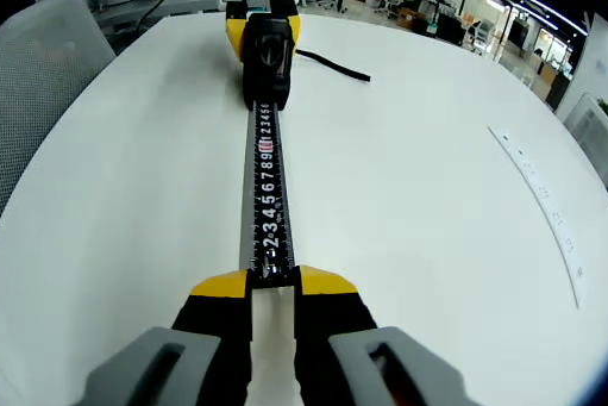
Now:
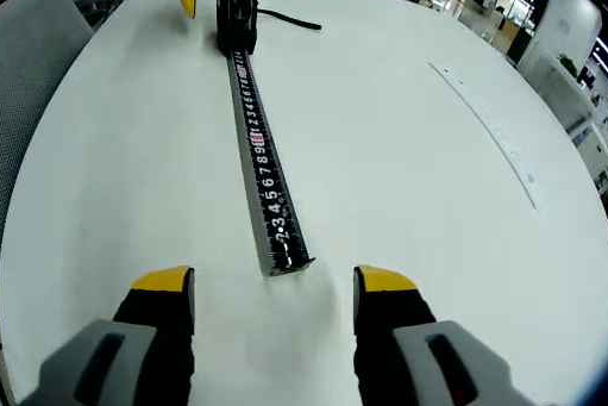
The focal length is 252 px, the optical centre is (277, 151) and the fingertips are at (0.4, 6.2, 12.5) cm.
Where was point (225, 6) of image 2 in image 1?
[251, 45]
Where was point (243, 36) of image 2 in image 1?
[272, 86]
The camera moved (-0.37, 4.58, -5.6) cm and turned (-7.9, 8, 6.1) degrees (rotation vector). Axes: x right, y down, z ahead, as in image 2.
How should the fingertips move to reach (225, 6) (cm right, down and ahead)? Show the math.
In image 1: (251, 45)
Lens distortion: too large to triangulate
Estimated depth ≈ 25.3 cm
Right of the camera ≈ -6.0 cm
Down from the camera ≈ -16.8 cm
From the fingertips = (right, down, depth) - fingertips = (-6.0, -16.8, 25.3) - (0.4, 6.2, 12.5) = (-6.4, -23.0, 12.8) cm
Between the fingers? no
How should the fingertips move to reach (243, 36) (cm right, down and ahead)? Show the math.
In image 1: (272, 86)
Lens distortion: too large to triangulate
Estimated depth ≈ 27.2 cm
Right of the camera ≈ -4.0 cm
Down from the camera ≈ -13.5 cm
From the fingertips = (right, down, depth) - fingertips = (-4.0, -13.5, 27.2) - (0.4, 6.2, 12.5) = (-4.4, -19.7, 14.7) cm
Between the fingers? no
